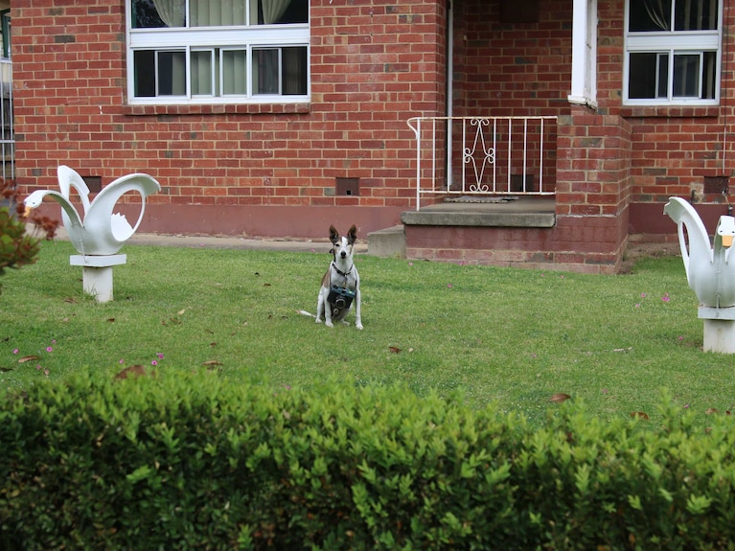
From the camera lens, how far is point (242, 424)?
3.77 meters

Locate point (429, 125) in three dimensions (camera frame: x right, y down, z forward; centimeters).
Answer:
(78, -188, 1312)

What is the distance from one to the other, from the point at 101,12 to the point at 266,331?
781cm

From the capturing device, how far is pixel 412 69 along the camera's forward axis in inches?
515

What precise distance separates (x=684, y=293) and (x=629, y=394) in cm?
412

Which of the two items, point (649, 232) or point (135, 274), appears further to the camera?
point (649, 232)

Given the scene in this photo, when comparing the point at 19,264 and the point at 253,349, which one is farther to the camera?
the point at 253,349

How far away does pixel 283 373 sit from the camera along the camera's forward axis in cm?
651

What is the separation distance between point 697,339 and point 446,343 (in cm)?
190

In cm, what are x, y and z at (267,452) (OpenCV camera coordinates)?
(-34, 61, 360)

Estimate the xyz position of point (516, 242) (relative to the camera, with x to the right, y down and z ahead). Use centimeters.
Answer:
(165, -36, 1165)

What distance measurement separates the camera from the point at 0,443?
382 cm

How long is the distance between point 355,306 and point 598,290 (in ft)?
9.62

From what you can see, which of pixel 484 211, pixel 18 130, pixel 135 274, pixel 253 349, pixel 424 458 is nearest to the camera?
pixel 424 458

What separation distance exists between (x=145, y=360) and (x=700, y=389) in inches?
135

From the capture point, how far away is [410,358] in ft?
22.7

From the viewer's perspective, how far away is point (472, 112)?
581 inches

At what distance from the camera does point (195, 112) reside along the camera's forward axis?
13827mm

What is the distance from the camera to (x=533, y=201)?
45.6 ft

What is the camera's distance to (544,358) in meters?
7.03

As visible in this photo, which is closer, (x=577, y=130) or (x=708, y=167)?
(x=577, y=130)

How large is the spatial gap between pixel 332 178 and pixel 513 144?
2700 mm

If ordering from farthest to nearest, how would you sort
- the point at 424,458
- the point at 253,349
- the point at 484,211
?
the point at 484,211, the point at 253,349, the point at 424,458
